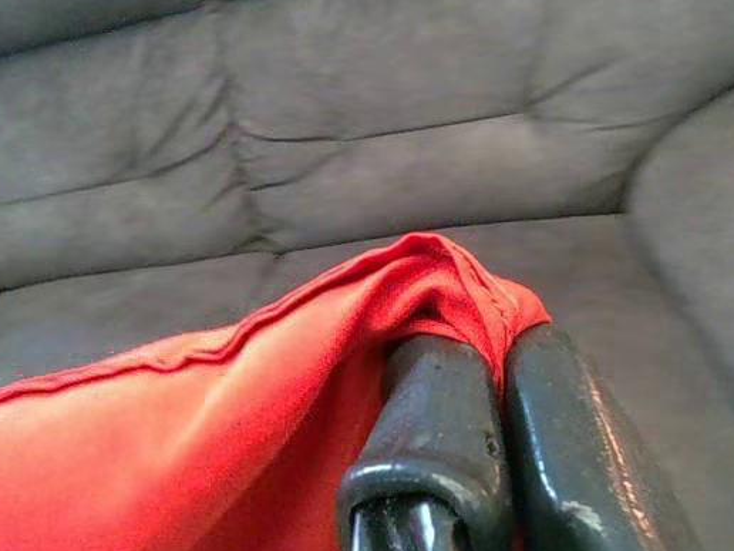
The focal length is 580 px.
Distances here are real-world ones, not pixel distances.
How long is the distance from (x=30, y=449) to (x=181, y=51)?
0.744m

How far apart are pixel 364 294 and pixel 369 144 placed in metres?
0.641

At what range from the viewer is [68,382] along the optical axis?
0.107m

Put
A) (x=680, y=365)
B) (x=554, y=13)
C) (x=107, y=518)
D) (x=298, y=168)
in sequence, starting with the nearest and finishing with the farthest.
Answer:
(x=107, y=518), (x=680, y=365), (x=554, y=13), (x=298, y=168)

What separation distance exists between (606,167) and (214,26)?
0.509 meters

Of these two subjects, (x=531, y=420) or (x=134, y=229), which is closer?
(x=531, y=420)

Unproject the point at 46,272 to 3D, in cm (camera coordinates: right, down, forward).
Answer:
(-47.7, -0.4, 87.0)

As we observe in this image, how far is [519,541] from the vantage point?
0.060m

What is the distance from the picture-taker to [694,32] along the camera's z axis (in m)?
0.579

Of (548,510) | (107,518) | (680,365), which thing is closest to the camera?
(548,510)

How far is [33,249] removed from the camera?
2.815ft

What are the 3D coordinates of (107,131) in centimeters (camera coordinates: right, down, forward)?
(-35.1, -19.4, 78.8)

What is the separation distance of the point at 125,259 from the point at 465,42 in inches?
21.67

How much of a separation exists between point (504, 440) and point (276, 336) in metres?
0.038

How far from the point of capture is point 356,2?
66.2 cm

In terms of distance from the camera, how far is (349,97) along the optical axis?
691mm

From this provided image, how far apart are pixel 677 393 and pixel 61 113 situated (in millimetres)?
811

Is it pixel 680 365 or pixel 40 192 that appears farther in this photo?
pixel 40 192

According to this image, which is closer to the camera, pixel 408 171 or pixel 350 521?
pixel 350 521

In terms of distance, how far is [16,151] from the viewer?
0.825m

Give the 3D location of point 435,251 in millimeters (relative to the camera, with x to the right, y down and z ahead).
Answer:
(11, -4, 94)

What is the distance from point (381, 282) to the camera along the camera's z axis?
84 mm

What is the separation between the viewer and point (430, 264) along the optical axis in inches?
3.48
